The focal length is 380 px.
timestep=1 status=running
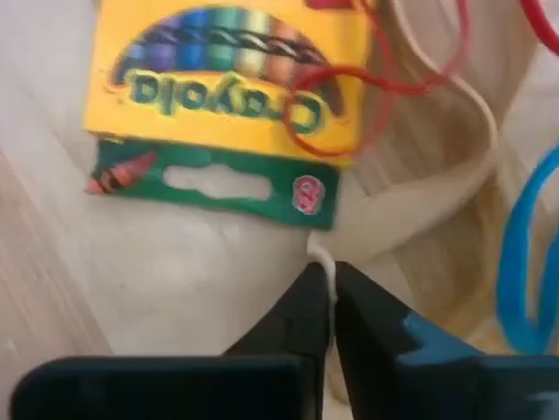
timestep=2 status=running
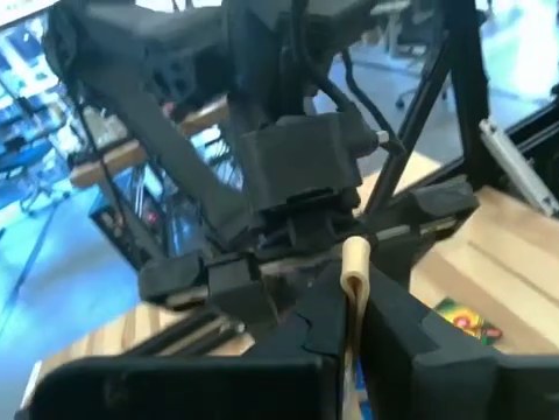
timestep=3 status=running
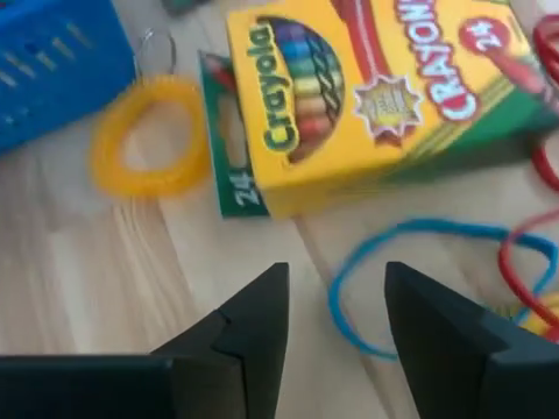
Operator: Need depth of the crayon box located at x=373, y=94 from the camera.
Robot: 119 millimeters
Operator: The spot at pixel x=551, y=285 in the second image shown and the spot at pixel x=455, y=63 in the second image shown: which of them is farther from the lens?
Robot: the spot at pixel x=455, y=63 in the second image shown
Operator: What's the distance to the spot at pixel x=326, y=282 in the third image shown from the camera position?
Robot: 131 millimeters
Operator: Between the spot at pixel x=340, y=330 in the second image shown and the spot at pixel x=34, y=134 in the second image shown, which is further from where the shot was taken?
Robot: the spot at pixel x=34, y=134 in the second image shown
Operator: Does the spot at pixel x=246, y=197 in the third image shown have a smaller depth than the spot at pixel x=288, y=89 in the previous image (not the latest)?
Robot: yes
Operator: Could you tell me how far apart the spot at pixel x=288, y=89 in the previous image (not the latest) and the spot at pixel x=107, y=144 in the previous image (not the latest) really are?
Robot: 1644 millimeters
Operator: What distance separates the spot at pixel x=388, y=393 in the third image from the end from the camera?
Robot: 59 millimeters
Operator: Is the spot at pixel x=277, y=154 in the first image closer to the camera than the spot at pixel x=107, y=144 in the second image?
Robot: yes
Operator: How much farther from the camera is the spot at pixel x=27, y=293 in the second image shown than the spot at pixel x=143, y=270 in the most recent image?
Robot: 2675 millimeters
